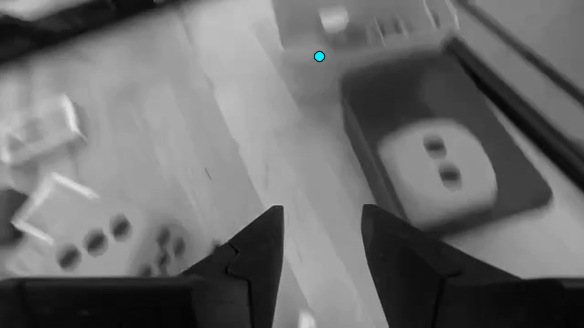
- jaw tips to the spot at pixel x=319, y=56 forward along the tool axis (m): 0.225
